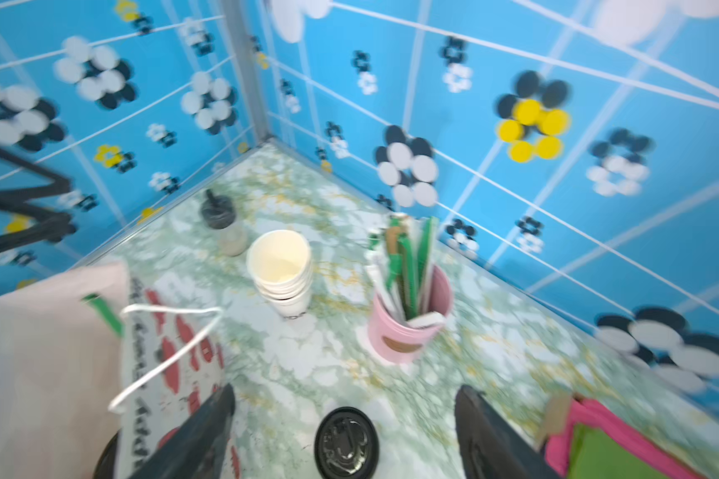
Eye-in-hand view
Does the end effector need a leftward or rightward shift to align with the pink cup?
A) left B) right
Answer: B) right
